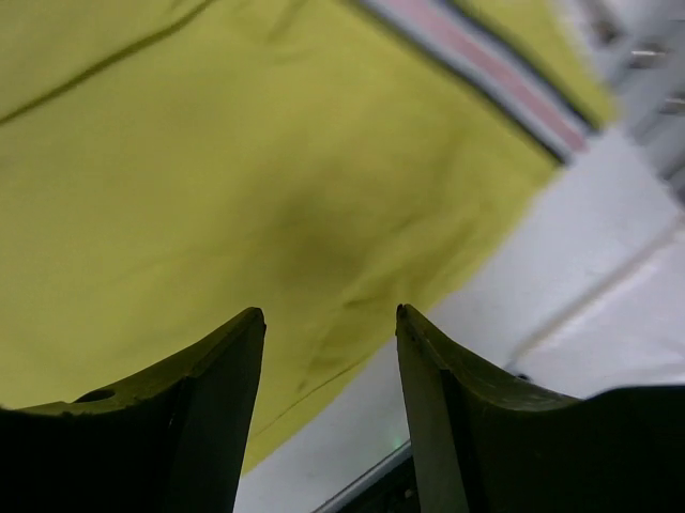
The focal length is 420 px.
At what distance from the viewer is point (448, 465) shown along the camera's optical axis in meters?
0.074

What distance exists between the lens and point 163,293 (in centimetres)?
19.3

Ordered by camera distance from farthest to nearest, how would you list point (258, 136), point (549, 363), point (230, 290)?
point (549, 363) → point (230, 290) → point (258, 136)

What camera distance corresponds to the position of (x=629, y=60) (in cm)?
16.4

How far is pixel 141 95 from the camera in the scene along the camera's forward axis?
0.505 feet

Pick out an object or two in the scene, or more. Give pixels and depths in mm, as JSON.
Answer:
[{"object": "striped waistband", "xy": [472, 53], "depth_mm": 157}]

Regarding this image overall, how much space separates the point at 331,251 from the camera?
193 mm

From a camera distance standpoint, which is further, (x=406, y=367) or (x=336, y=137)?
(x=336, y=137)

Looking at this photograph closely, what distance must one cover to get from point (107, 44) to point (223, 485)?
0.147 metres

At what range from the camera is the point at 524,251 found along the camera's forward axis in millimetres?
202

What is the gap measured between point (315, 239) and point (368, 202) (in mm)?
29

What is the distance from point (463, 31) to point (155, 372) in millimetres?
151

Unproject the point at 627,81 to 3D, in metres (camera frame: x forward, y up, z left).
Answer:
(0.168, 0.072, -0.114)

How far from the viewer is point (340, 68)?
15.7cm

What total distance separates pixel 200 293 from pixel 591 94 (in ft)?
0.614

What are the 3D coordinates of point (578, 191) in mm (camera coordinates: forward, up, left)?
(189, 31, -105)

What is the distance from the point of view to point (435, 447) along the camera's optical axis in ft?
0.278

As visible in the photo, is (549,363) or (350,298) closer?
(350,298)
